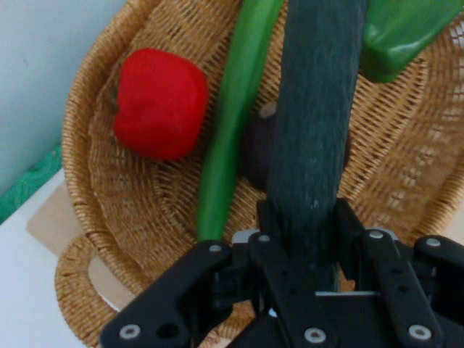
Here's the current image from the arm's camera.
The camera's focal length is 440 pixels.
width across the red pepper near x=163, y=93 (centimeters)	6.6
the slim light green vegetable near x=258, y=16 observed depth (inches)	14.1
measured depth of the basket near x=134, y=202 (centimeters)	35.1
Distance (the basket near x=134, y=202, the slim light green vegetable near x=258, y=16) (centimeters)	18.1
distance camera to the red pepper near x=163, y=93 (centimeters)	32.0
